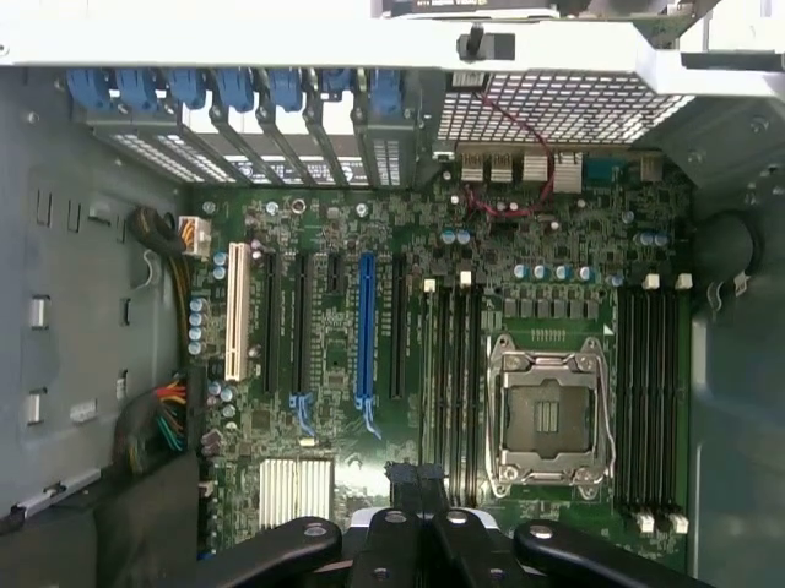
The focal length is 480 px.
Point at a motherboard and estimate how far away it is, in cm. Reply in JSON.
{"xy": [377, 330], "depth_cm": 31.5}
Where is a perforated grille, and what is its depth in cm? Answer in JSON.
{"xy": [573, 107], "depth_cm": 23.0}
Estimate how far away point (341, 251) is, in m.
0.317
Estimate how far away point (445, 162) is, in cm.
31.1
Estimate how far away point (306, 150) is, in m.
0.245
